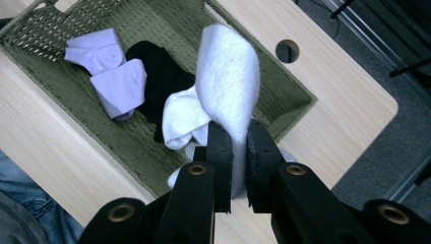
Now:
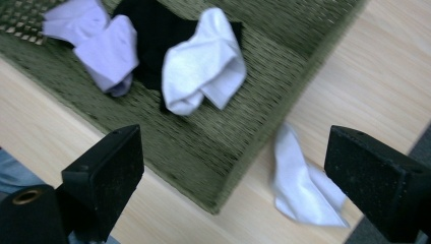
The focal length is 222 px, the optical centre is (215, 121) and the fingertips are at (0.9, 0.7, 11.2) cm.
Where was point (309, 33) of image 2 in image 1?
[275, 102]
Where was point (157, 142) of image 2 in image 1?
[147, 164]
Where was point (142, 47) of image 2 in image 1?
[149, 87]
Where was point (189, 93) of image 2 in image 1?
[183, 134]
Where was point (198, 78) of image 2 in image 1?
[191, 123]
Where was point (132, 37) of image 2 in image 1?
[143, 79]
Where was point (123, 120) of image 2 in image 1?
[121, 140]
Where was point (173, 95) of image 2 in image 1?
[170, 133]
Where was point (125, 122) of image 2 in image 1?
[123, 142]
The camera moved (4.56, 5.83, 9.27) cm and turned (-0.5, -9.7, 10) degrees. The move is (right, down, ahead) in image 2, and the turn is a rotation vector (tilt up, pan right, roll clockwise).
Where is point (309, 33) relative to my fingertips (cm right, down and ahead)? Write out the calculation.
Same point in image 1: (275, 102)
Lens distortion: small
Corrected for the turn = (275, 102) rotated by (0.5, 9.7, -10) degrees = (313, 85)
Parallax in y = 85 - 33 = 52 px
Pixels from centre = 85 - 121 = -36 px
Depth = (focal length × move down - pixels from centre × move ahead) / parallax = (222 × 5.83 - (-36) × 9.27) / 52 = (1294.26 - (-333.72)) / 52 = 1627.98 / 52 = 31.3 cm
Right of the camera ≈ 13.4 cm
Down from the camera ≈ -12.6 cm
From the fingertips = (right, down, depth) - fingertips = (13.4, -12.6, 31.3) - (0.9, 0.7, 11.2) = (12.5, -13.3, 20.1) cm
Between the fingers? no
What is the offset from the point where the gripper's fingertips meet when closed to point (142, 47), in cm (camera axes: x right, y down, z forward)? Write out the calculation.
Same point in image 1: (149, 87)
Lens distortion: small
Corrected for the turn = (149, 87) rotated by (0.5, 9.7, -10) degrees = (183, 95)
Parallax in y = 95 - 47 = 48 px
Pixels from centre = 95 - 121 = -26 px
Depth = (focal length × move down - pixels from centre × move ahead) / parallax = (222 × 5.83 - (-26) × 9.27) / 48 = (1294.26 - (-241.02)) / 48 = 1535.28 / 48 = 32.0 cm
Right of the camera ≈ -10.5 cm
Down from the camera ≈ -10.8 cm
From the fingertips = (right, down, depth) - fingertips = (-10.5, -10.8, 32.0) - (0.9, 0.7, 11.2) = (-11.4, -11.5, 20.8) cm
Between the fingers? no
